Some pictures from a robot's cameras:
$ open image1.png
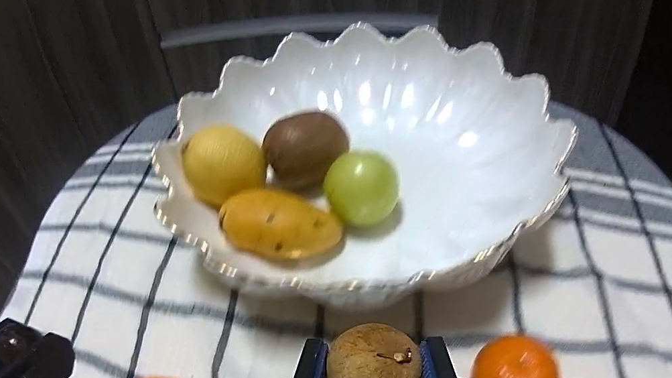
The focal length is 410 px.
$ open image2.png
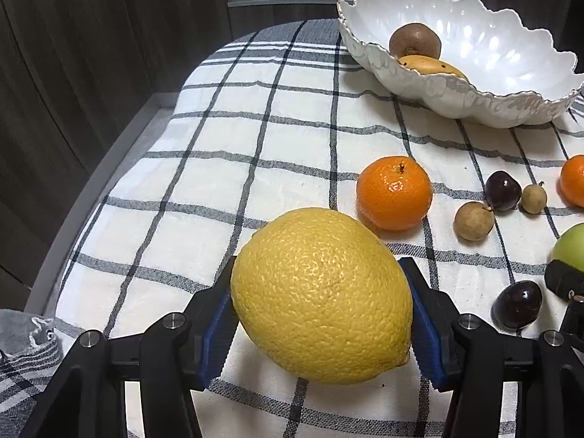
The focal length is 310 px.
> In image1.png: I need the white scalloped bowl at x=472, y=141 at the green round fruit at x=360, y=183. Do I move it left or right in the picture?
left
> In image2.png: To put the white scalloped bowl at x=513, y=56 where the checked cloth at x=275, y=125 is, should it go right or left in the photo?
left
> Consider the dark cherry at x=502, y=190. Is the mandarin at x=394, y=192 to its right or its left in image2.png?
left
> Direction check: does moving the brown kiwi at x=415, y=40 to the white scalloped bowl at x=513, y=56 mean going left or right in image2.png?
right
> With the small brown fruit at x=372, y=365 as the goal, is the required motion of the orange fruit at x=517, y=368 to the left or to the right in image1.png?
left
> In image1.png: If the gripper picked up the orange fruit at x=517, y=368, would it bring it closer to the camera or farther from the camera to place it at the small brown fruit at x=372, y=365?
closer
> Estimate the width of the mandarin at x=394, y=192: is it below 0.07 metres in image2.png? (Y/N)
Y
